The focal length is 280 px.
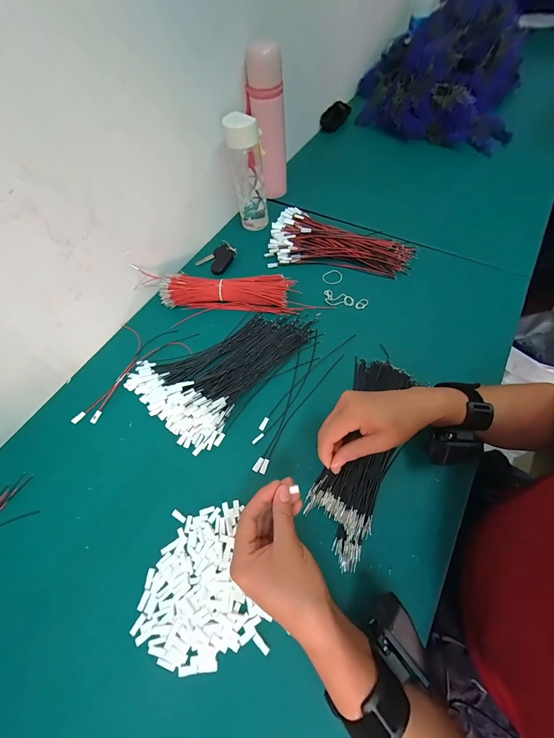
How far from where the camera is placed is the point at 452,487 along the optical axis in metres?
0.36

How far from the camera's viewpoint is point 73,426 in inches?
16.74

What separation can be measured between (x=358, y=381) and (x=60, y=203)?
1.543 ft

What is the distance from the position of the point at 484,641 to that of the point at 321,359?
16.50 inches

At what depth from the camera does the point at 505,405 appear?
1.086 ft

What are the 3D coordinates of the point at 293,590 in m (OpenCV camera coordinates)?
(0.014, 0.187, 0.236)

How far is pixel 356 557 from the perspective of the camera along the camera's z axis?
1.069ft

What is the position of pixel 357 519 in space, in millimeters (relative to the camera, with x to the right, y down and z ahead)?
(96, 180, 333)

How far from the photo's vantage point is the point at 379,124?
30.06 inches

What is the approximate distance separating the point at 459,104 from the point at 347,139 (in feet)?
0.88

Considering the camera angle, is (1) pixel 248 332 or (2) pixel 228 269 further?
(2) pixel 228 269

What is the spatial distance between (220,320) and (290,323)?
0.13 m

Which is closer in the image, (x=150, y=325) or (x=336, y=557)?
(x=336, y=557)

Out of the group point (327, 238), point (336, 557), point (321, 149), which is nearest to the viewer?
point (336, 557)

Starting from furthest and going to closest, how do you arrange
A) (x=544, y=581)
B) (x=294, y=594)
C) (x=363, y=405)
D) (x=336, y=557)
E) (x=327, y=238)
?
1. (x=327, y=238)
2. (x=544, y=581)
3. (x=336, y=557)
4. (x=363, y=405)
5. (x=294, y=594)

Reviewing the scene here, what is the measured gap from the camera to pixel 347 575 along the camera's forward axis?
319 millimetres

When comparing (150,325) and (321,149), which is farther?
(321,149)

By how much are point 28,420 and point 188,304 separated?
0.31 meters

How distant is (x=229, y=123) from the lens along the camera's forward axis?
46.2 cm

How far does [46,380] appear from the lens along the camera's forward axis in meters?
0.44

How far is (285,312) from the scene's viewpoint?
0.50 m

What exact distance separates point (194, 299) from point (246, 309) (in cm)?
9.6

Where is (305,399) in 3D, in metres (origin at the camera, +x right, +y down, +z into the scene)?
(0.044, 0.046, 0.429)
